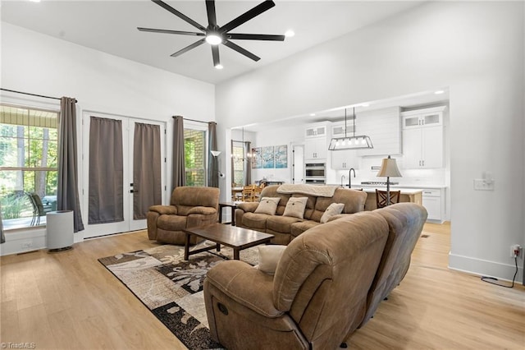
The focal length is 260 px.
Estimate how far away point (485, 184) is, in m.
3.20
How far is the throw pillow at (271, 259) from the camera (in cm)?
173.5
